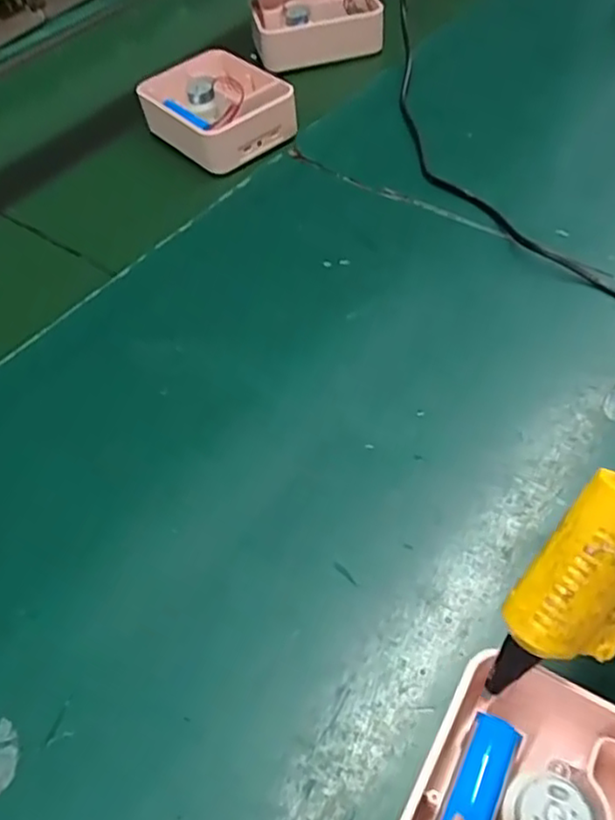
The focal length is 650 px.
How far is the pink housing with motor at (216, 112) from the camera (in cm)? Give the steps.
Opposite edges: (160, 139), (281, 79)
True size ~ 12.2 cm
Apparent size = sqrt((281 - 160)**2 + (139 - 79)**2) = 135 px
Depth = focal length * true size / apparent size = 650 * 12.2 / 135 = 58.7 cm
